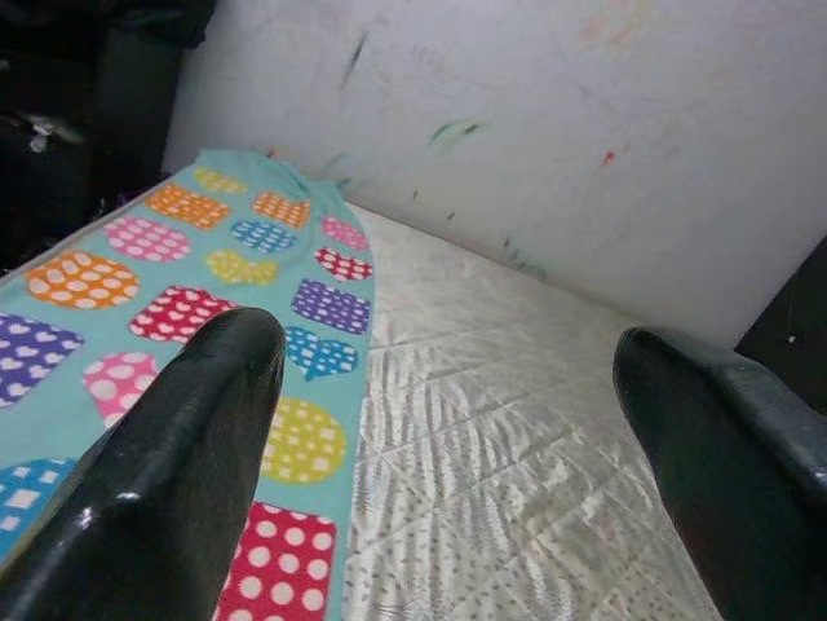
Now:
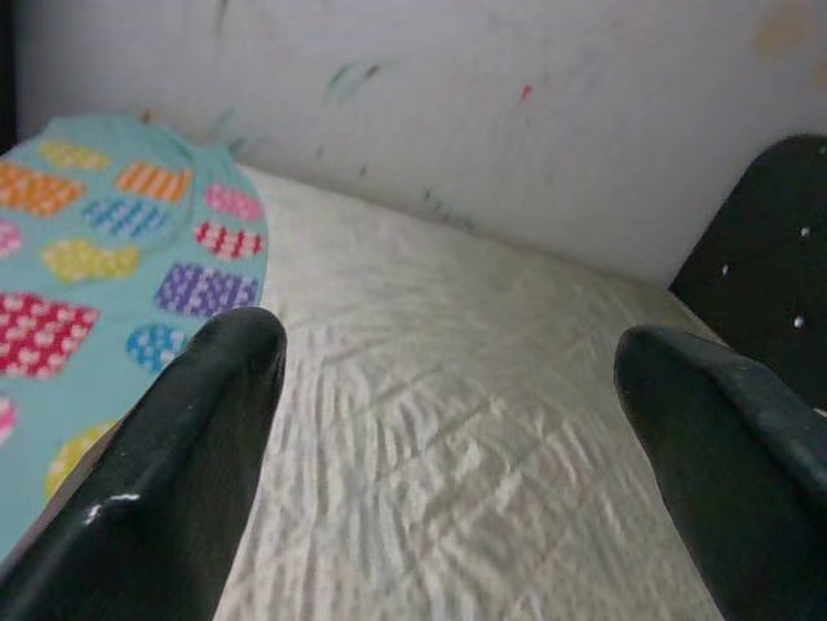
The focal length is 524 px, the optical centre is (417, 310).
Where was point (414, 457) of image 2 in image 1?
[510, 465]
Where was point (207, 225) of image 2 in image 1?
[325, 250]
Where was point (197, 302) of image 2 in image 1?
[324, 313]
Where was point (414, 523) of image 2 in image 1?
[515, 518]
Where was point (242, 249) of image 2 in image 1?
[354, 273]
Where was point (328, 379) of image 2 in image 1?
[434, 390]
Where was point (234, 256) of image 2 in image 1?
[348, 279]
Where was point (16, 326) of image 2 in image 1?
[196, 314]
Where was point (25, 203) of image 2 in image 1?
[189, 218]
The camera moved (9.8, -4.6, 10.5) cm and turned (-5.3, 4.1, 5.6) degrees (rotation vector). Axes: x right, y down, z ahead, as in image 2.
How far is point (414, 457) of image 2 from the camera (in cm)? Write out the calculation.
Match in image 1: (510, 465)
Lens distortion: small
Corrected for the turn = (510, 465) rotated by (5.3, -4.1, -5.6) degrees = (482, 405)
Parallax in x = 482 - 414 = 68 px
Pixels from centre = 482 - 417 = 65 px
Depth = (focal length · move right - pixels from centre · move ahead) / parallax = (524 · 9.8 - 65 · 10.5) / 68 = (5135.2 - 682.5) / 68 = 4452.7 / 68 = 65.5 cm
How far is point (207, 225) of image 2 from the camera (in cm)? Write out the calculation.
Match in image 1: (325, 250)
Lens distortion: small
Corrected for the turn = (325, 250) rotated by (5.3, -4.1, -5.6) degrees = (276, 210)
Parallax in x = 276 - 207 = 69 px
Pixels from centre = 276 - 417 = -141 px
Depth = (focal length · move right - pixels from centre · move ahead) / parallax = (524 · 9.8 - (-141) · 10.5) / 69 = (5135.2 - (-1480.5)) / 69 = 6615.7 / 69 = 95.9 cm
